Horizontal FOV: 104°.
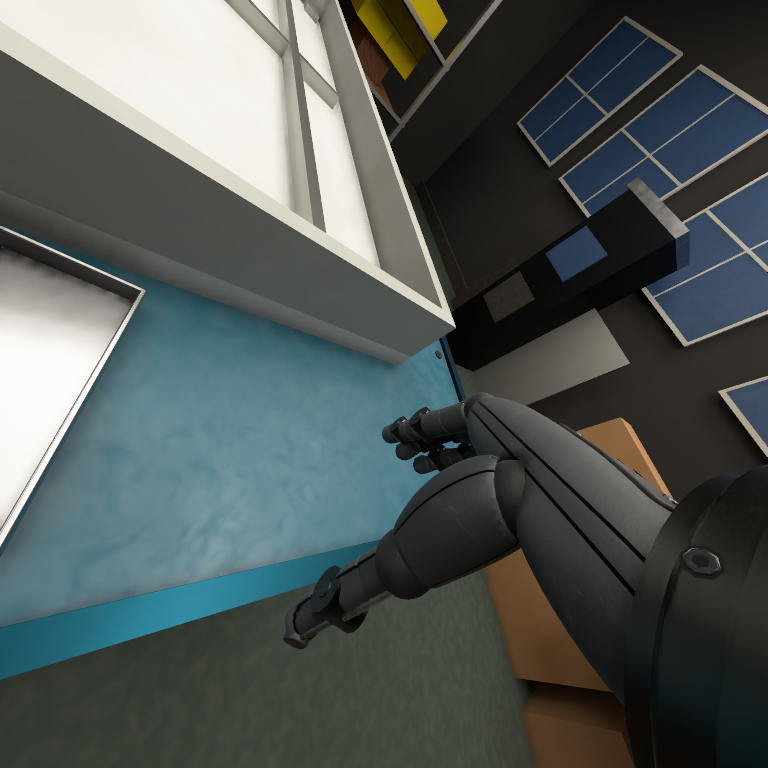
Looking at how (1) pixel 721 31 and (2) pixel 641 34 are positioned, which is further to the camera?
(2) pixel 641 34

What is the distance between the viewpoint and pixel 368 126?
102.3 centimetres

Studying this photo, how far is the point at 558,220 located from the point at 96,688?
4860 millimetres

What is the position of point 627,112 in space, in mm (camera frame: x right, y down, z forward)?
(2693, -3002, 3303)

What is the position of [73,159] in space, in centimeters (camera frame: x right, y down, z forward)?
(-29.0, -21.0, 27.9)

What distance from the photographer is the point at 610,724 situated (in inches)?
57.77

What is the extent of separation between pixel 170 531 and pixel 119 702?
919 mm

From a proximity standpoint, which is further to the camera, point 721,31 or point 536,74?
point 536,74

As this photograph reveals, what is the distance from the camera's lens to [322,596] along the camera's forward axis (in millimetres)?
95

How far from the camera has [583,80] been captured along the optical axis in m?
3.667

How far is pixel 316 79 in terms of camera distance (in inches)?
41.37

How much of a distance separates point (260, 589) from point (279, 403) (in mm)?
236

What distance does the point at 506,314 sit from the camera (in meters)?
2.910

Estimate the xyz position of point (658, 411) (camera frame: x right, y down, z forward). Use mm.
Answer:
(2434, 244, 2648)

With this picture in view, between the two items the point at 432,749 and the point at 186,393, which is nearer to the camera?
the point at 186,393

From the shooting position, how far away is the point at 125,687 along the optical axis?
77.3 cm

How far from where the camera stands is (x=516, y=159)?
419.0 centimetres

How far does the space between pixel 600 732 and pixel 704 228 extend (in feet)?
12.224

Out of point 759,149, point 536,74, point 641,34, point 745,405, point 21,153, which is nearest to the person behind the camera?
point 21,153

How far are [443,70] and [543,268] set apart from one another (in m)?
2.186

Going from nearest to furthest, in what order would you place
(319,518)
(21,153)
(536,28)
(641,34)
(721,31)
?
(21,153)
(319,518)
(721,31)
(641,34)
(536,28)

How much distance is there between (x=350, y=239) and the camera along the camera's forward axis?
2.516 feet

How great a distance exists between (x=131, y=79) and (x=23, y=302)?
1.454 ft
